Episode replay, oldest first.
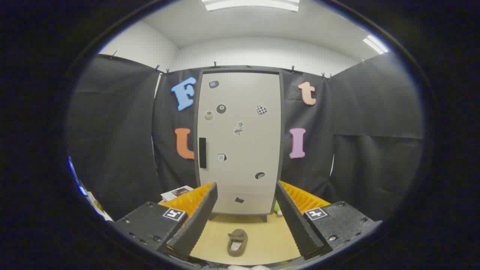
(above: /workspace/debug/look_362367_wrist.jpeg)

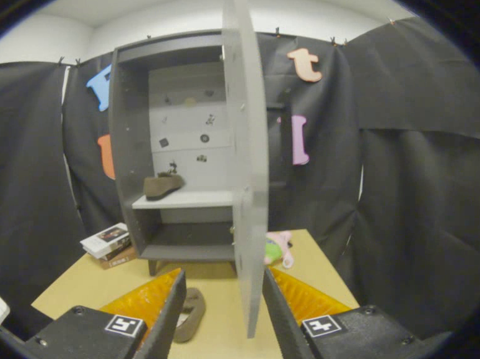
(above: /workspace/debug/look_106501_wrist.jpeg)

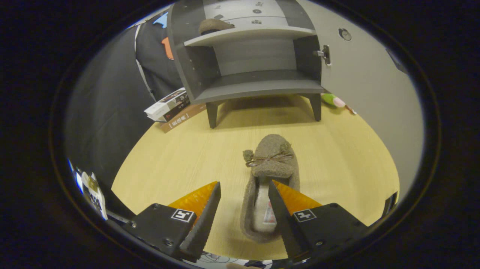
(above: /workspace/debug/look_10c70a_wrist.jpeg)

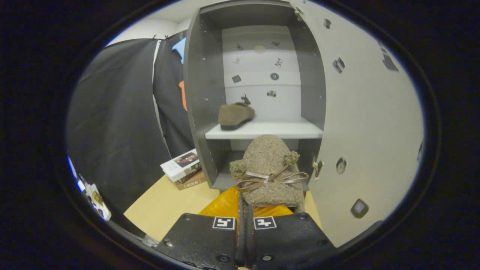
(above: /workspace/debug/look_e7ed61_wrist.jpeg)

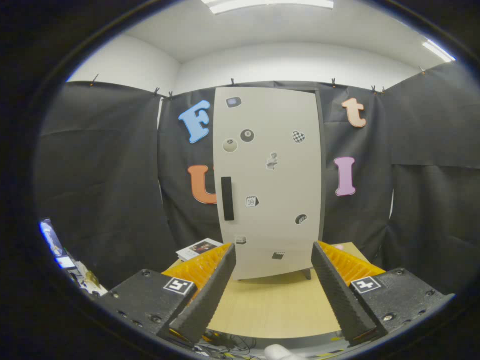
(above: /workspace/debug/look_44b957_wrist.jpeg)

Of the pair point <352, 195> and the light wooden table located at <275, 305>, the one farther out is point <352, 195>.
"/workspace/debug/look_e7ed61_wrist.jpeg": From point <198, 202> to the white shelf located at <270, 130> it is 0.45 m.
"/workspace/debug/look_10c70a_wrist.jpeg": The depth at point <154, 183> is 0.24 m.
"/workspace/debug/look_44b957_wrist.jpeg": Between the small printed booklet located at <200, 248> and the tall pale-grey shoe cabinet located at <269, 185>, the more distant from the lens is the small printed booklet.
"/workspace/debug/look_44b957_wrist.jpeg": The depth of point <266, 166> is 0.48 m.
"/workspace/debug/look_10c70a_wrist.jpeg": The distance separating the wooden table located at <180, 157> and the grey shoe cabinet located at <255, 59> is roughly 0.49 m.
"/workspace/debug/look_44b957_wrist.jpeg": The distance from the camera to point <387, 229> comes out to 0.88 m.
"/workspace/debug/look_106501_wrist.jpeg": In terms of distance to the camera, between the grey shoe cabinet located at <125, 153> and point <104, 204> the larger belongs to point <104, 204>.
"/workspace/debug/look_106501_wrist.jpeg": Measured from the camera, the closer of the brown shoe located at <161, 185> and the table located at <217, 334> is the table.
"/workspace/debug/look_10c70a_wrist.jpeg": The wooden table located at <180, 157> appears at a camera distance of 0.31 m.
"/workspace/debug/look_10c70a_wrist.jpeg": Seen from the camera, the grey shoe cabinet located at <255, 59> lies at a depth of 0.39 m.
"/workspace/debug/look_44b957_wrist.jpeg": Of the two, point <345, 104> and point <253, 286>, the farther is point <345, 104>.
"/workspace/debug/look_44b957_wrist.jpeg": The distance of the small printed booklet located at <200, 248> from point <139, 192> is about 0.66 m.
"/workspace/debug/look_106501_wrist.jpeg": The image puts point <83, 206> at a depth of 1.02 m.
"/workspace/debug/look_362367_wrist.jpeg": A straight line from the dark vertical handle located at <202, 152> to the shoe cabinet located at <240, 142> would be 0.17 m long.
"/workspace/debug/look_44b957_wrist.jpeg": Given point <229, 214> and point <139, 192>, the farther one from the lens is point <139, 192>.
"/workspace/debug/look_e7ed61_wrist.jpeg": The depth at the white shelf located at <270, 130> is 0.34 m.
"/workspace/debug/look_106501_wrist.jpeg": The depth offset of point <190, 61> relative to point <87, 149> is -0.34 m.
